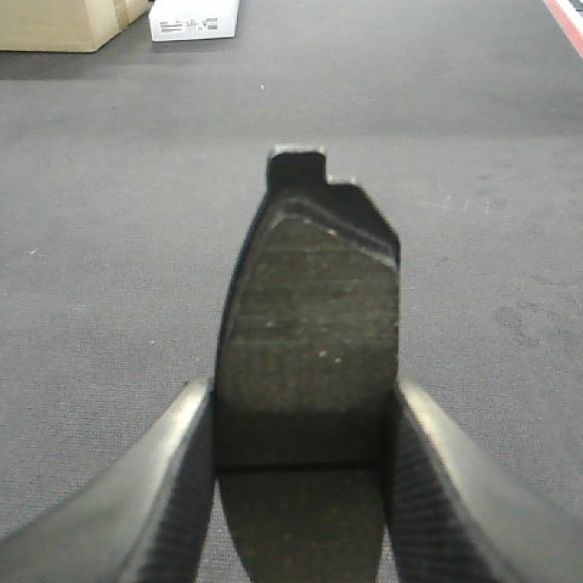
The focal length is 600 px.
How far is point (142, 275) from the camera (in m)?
0.515
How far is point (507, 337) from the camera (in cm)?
43.8
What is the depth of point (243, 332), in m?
0.116
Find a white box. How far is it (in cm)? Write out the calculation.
Location: (174, 18)
Edges: (150, 20), (236, 20)
Apparent size = 236 - 150 = 86 px
True size: about 13.9 cm
Distance from the camera = focal length * true size / apparent size = 600 * 13.9 / 86 = 97.0 cm
